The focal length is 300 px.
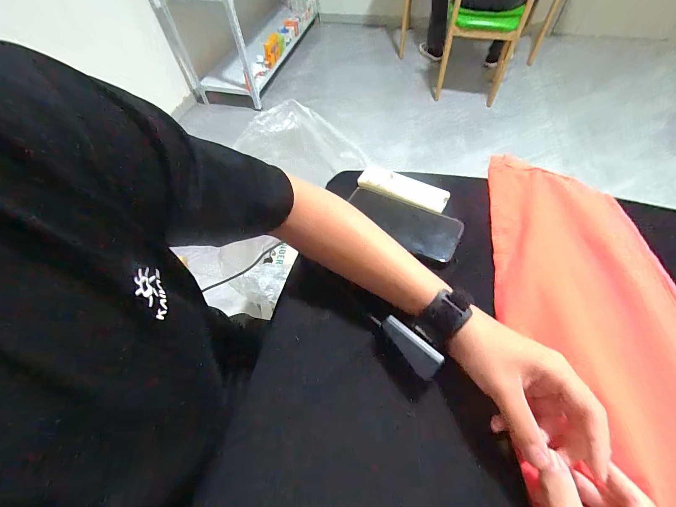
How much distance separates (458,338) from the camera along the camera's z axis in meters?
0.284

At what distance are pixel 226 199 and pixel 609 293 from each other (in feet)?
1.479

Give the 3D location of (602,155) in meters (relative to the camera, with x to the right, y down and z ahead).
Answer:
(1.413, -0.523, 1.606)

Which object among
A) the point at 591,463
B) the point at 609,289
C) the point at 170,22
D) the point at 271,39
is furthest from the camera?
the point at 271,39

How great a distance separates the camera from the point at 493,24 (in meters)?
1.582

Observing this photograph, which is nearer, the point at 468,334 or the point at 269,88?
the point at 468,334

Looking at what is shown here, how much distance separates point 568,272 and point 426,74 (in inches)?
82.79

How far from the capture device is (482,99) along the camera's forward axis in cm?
189.7

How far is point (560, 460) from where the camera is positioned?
9.18 inches

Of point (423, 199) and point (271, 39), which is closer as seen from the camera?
point (423, 199)

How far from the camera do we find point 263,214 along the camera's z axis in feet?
1.045

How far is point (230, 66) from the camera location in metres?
1.680

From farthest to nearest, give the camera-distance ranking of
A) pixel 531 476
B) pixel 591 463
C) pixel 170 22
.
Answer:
pixel 170 22
pixel 531 476
pixel 591 463

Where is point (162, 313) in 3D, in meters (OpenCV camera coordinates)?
(-0.137, 0.047, 0.234)

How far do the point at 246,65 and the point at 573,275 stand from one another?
180.9 cm

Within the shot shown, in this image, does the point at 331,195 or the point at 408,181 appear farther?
the point at 408,181

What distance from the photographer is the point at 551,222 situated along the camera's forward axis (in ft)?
1.360

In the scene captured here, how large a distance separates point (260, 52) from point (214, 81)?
0.334 metres

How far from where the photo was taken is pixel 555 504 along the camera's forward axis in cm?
21.8

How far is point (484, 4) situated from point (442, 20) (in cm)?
23.7

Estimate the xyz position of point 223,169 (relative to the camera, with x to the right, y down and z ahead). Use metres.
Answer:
(-0.104, -0.077, 0.274)

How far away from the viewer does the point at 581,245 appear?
396 mm

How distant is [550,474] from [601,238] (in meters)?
0.314
